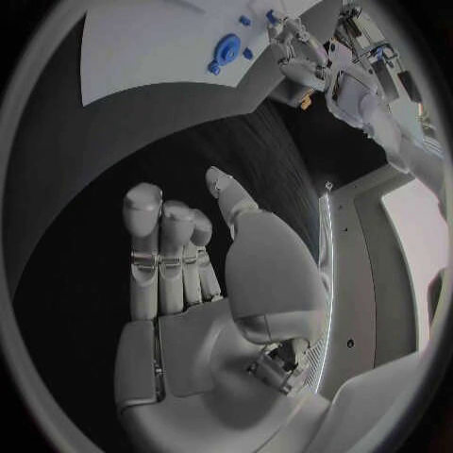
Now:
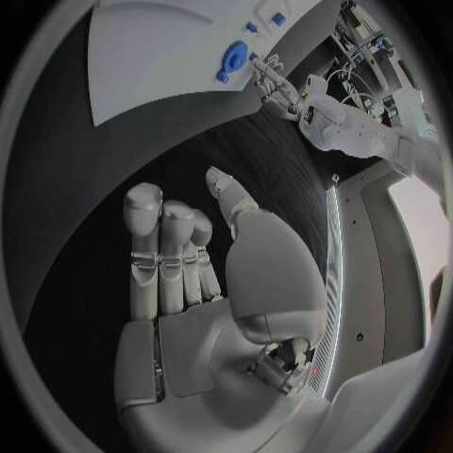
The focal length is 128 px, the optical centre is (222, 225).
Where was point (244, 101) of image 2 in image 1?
[238, 99]
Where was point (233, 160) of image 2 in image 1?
[226, 160]
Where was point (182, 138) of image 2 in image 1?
[173, 128]
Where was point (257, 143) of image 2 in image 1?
[251, 145]
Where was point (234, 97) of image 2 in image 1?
[227, 93]
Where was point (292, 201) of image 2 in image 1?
[284, 204]
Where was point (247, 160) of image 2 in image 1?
[241, 161]
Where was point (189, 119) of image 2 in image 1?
[180, 109]
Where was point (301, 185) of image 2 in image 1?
[294, 189]
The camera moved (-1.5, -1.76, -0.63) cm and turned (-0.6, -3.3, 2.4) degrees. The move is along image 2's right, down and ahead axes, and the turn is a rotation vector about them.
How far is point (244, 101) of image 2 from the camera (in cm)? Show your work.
Same point in image 1: (238, 99)
Lens distortion: too large to triangulate
Estimated depth: about 39.9 cm
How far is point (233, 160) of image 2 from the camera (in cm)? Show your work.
Same point in image 1: (226, 160)
Lens distortion: too large to triangulate
Estimated depth: about 99.2 cm
